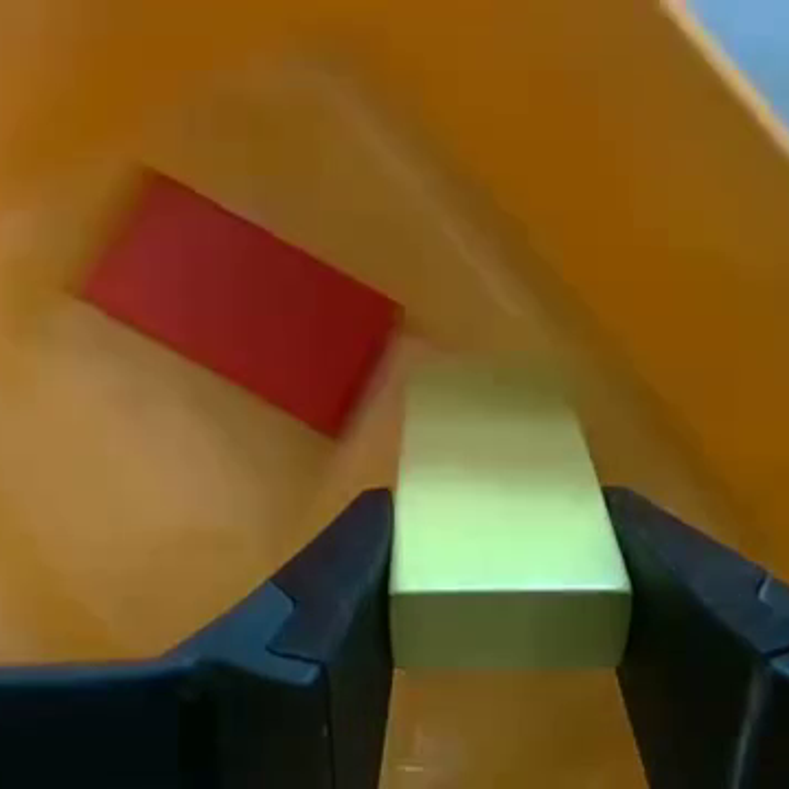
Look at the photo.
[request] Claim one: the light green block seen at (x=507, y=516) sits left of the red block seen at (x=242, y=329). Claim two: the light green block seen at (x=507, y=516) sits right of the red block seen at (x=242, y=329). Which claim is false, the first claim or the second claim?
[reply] the first claim
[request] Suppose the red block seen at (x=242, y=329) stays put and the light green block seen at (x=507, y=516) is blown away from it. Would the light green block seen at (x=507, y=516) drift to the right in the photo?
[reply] yes
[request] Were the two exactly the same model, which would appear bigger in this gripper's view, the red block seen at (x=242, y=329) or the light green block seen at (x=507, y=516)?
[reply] the light green block
